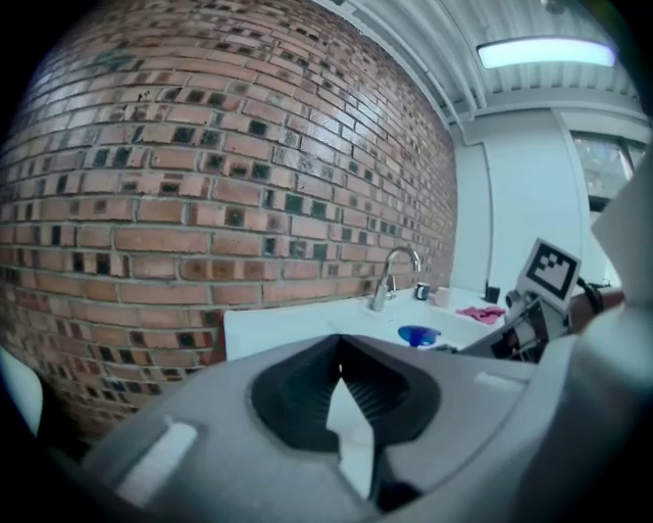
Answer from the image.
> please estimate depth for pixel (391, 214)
In camera coordinates, pixel (391, 214) has a depth of 0.636 meters.
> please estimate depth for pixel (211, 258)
In camera coordinates, pixel (211, 258) has a depth of 0.298 meters.
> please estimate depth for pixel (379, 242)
In camera coordinates, pixel (379, 242) has a depth of 0.611 meters.
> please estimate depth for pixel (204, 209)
In camera coordinates, pixel (204, 209) has a depth of 0.273 meters.
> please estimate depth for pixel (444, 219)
In camera coordinates, pixel (444, 219) has a depth of 1.062 meters.
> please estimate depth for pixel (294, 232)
In camera coordinates, pixel (294, 232) has a depth of 0.406 meters.
